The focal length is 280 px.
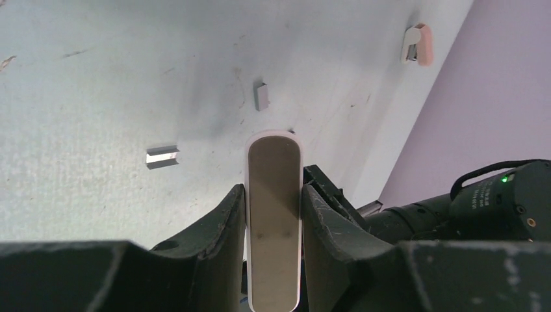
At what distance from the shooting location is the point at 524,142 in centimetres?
61.2

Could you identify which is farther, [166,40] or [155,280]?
[166,40]

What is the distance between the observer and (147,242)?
268mm

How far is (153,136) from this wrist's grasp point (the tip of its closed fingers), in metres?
0.125

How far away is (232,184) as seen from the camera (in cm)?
31.7

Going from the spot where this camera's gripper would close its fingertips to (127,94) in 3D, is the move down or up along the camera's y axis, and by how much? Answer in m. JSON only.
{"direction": "up", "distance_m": 0.061}

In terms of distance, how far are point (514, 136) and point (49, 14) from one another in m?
0.810

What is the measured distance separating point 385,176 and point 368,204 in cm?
8.8

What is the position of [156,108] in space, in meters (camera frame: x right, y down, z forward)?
(-0.092, -0.037, 0.213)

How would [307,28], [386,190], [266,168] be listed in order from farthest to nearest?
[386,190]
[307,28]
[266,168]

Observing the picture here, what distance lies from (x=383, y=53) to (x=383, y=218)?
12.14 inches

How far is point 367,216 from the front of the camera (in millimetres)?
223

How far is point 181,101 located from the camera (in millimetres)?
225

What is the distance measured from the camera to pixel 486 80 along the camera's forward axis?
2.121ft

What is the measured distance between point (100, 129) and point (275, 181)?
0.452ft

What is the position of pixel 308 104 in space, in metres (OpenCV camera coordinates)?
(0.039, -0.065, 0.351)

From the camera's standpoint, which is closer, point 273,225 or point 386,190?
point 273,225

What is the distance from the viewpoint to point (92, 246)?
34 millimetres

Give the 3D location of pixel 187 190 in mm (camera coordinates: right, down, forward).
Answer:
(-88, 32, 273)

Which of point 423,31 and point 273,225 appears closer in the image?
point 273,225

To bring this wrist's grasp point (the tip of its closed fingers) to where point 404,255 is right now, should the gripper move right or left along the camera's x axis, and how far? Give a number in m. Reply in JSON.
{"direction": "right", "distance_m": 0.017}

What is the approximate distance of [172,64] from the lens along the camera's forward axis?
0.677 feet

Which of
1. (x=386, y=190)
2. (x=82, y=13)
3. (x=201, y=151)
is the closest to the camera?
(x=82, y=13)

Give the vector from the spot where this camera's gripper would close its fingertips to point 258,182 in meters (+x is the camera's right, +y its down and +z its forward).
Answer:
(-0.007, -0.006, -0.017)

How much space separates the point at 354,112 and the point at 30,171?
1.313ft

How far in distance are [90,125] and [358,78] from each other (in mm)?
345

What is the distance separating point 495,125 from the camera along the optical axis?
0.643 metres
